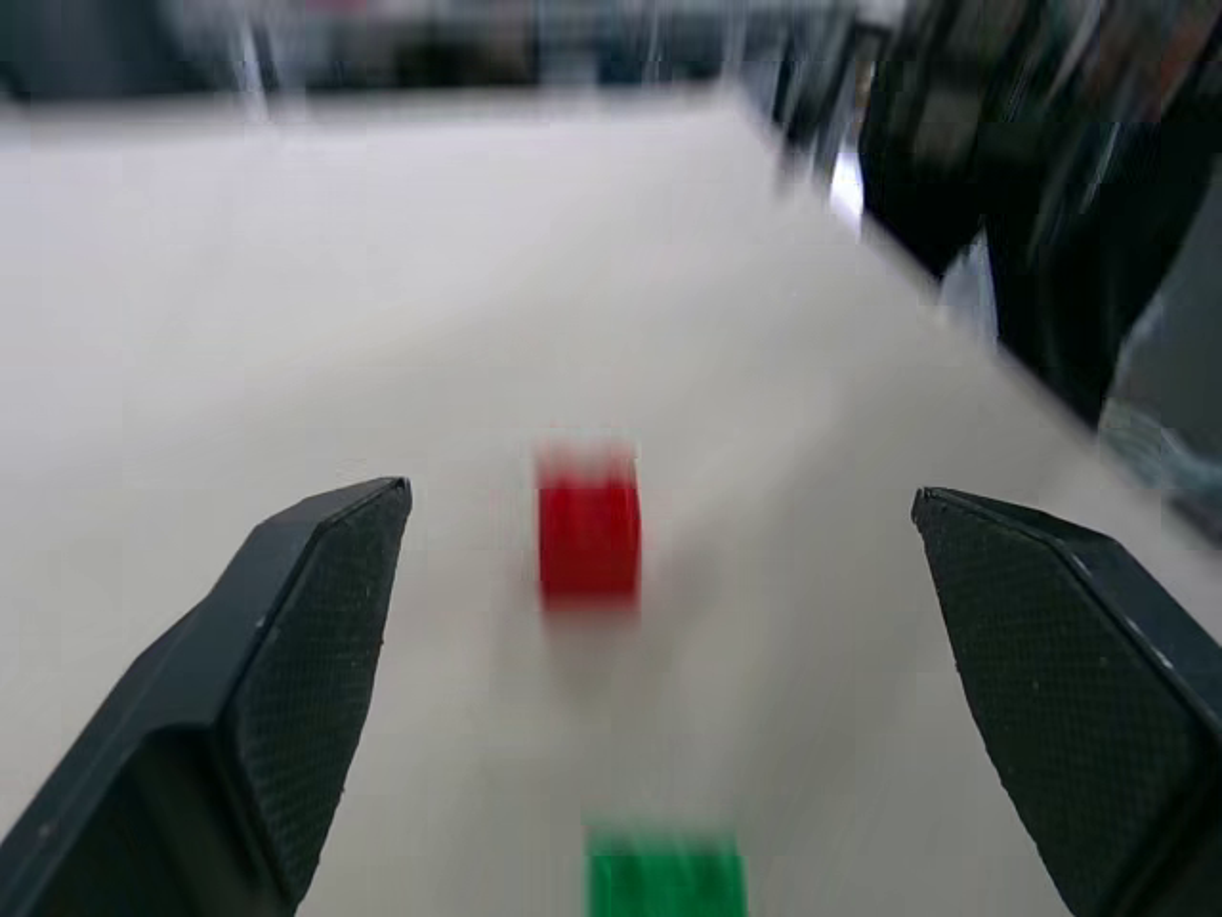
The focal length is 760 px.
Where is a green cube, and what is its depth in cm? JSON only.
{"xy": [663, 879], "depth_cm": 14.3}
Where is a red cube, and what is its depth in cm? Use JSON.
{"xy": [589, 532], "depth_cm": 22.1}
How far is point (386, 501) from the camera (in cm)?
9.5
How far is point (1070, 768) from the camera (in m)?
0.07
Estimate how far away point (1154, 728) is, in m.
0.06
